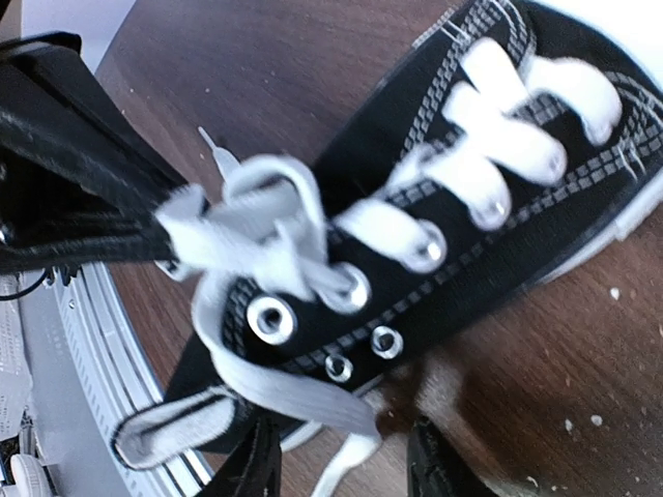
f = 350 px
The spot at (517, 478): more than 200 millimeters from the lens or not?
no
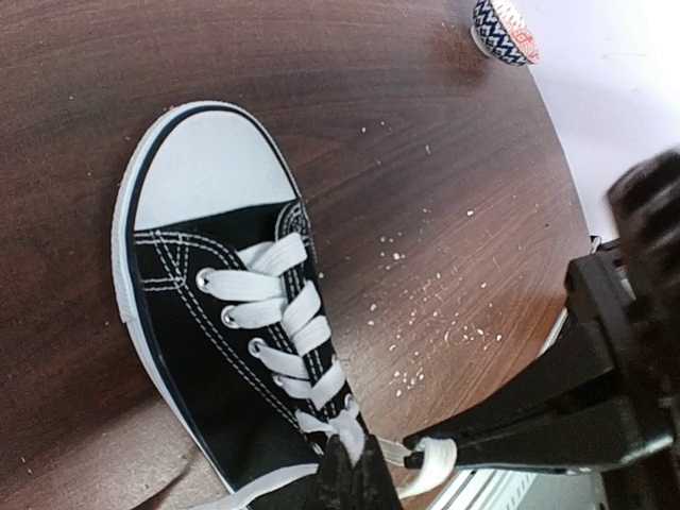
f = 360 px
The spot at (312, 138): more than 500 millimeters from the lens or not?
no
